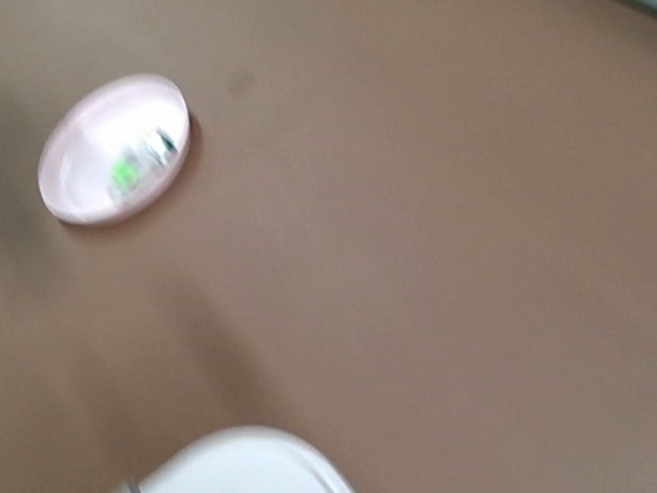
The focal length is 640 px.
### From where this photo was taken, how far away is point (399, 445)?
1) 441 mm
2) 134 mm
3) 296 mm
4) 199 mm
1) 441 mm

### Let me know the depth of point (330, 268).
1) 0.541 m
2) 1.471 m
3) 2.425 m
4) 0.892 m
1) 0.541 m

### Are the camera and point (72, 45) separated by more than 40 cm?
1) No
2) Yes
2) Yes

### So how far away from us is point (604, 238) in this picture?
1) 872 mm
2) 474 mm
2) 474 mm

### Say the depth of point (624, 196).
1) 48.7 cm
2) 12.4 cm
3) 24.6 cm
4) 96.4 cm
1) 48.7 cm

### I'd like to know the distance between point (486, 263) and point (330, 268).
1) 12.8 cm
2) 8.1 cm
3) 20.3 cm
1) 12.8 cm

